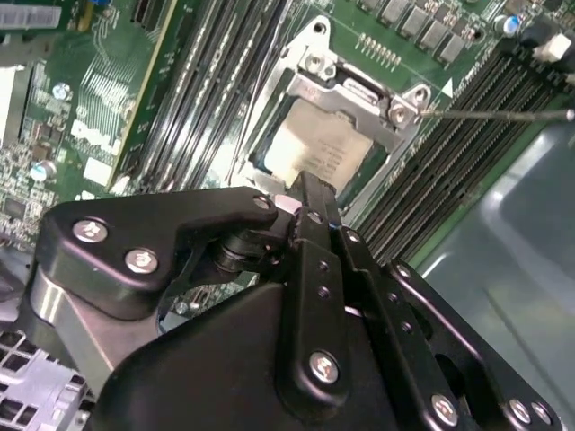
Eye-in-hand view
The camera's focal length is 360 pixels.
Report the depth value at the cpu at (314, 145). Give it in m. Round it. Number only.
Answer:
0.17
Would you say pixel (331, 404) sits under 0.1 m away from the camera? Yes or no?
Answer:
Yes.
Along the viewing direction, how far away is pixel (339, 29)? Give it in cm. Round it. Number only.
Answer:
16
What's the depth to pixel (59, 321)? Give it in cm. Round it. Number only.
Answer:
7
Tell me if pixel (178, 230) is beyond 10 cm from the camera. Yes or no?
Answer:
No.
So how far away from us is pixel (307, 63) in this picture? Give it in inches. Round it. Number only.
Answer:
6
